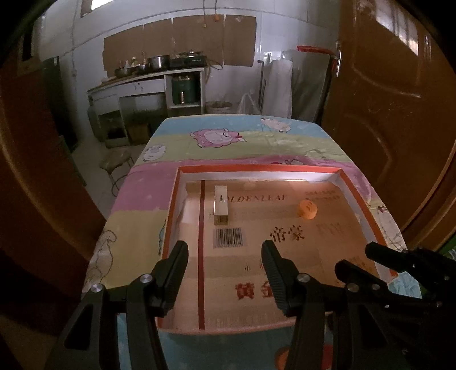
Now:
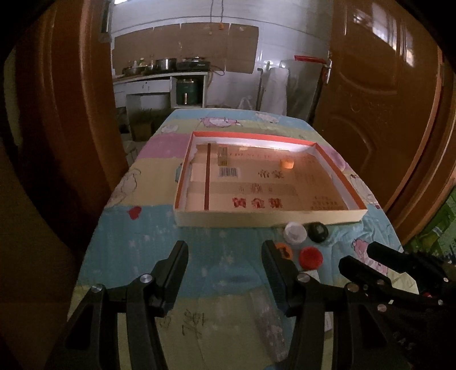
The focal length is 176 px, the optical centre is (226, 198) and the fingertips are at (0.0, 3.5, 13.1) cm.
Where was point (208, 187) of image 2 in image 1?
[202, 266]
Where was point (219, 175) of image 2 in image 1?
[217, 245]
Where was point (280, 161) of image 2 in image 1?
[299, 208]
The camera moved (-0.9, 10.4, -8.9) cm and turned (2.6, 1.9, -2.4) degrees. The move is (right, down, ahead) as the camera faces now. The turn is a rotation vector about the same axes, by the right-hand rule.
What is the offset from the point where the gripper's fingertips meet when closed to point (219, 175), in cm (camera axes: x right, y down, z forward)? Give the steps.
In image 1: (217, 245)
Lens distortion: small
Without the rotation = (217, 245) rotated by (-2.6, -1.9, 2.4) degrees = (209, 253)
Shift in y = 253 - 175 = 78 px
Pixels from centre = 253 - 198 = 55 px
Depth = (focal length * move down - pixels from centre * move ahead) / shift = (176 * 10.4 - 55 * (-8.9)) / 78 = (1830.4 - (-489.5)) / 78 = 2319.9 / 78 = 29.7 cm
Right of the camera = (x - centre x) * depth / focal length = (219 - 226) * 29.7 / 176 = -1.2 cm
Down from the camera = (y - centre y) * depth / focal length = (175 - 198) * 29.7 / 176 = -3.9 cm
Offset = (right, down, depth) - fingertips = (-1.2, -3.9, 29.7) - (0.0, 3.5, 13.1) = (-1.2, -7.4, 16.6) cm
If I closed now, would that point be between the fingertips? no
